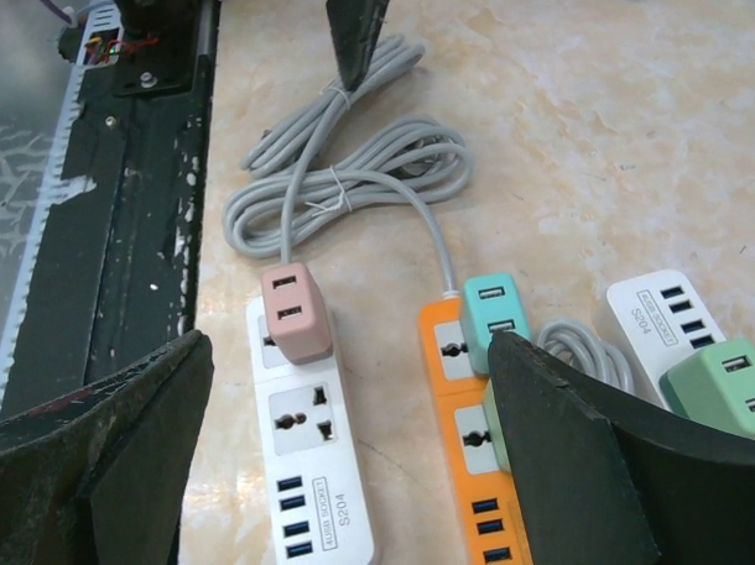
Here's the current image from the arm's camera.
Prompt: In the wrist camera image, does the white power strip at x=313, y=479 need to be moved right or left to be at the orange power strip at x=484, y=490?
Response: right

Prompt: The orange power strip at x=484, y=490 needs to end up where the plug at x=295, y=305 is; how far left/right, up/down and forward/back should it go by the camera's axes? [cm]
Response: left by 9.4, up by 9.0 and forward by 0.8

Prompt: The teal charger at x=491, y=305 stays put; if you carried the plug there, would you move it right or left across the image?
Response: right

Prompt: Please state whether the white power strip at x=313, y=479 is down or up from the plug in the image frame.
Response: down

